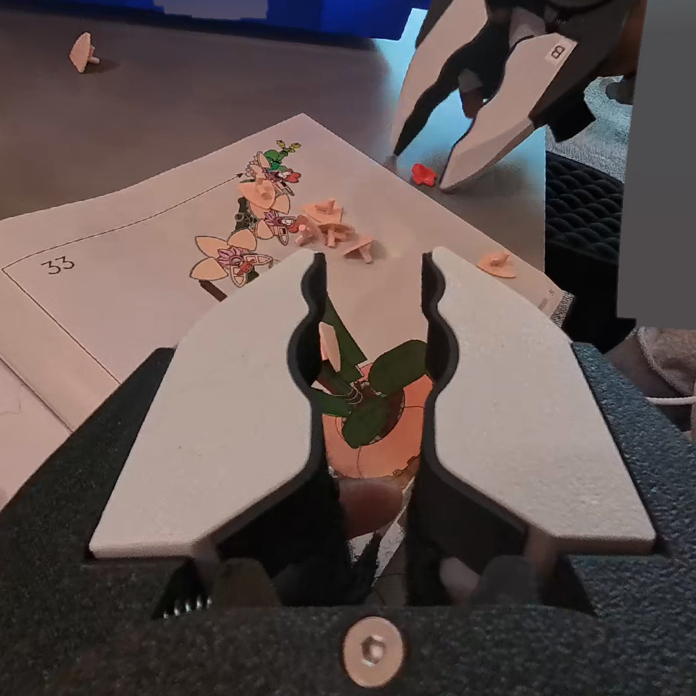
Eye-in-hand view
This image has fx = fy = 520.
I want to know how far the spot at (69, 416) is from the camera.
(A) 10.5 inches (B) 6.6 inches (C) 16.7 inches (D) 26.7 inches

B

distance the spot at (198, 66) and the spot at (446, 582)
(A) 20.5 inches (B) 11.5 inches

B

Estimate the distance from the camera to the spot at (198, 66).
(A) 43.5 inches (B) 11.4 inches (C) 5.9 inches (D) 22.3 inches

B

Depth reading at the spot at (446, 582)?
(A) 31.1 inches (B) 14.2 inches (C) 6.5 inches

C

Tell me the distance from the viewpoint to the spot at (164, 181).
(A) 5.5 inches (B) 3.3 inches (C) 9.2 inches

C

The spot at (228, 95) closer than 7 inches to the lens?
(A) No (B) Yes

A

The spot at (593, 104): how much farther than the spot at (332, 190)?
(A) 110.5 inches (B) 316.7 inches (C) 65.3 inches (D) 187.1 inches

C

